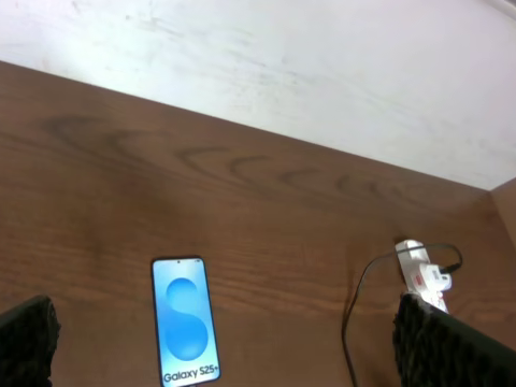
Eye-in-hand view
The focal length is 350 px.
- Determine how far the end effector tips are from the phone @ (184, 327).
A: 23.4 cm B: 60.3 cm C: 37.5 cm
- C
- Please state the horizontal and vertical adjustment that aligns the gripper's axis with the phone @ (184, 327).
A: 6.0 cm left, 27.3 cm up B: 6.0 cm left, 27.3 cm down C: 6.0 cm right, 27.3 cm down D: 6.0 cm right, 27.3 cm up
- B
